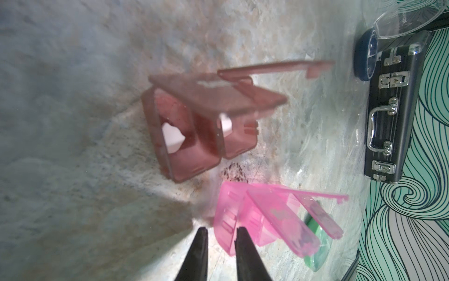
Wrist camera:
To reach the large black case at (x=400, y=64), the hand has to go right.
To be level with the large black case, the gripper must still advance 26 cm.
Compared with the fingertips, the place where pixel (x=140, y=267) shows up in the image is lower.
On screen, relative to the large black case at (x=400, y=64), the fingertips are lower.
